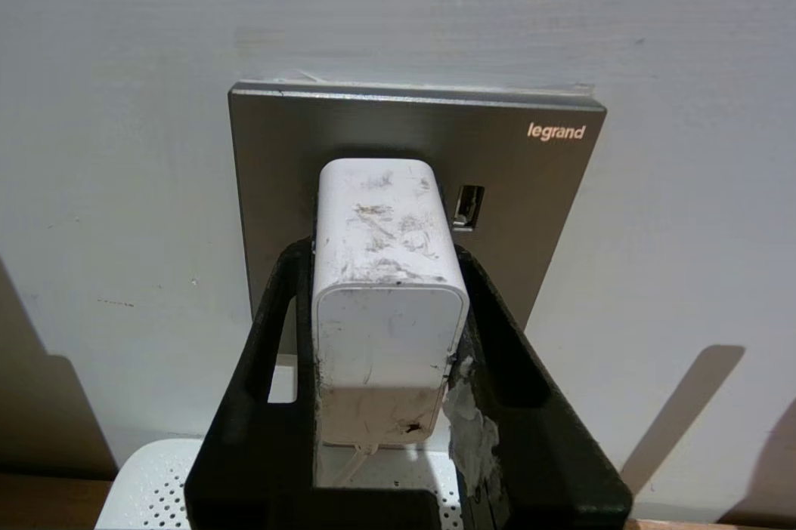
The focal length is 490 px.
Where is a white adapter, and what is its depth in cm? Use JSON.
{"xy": [388, 284], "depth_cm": 9.2}
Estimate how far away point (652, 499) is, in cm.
23.1
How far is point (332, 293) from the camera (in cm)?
9.2
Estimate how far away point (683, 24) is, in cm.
10.9
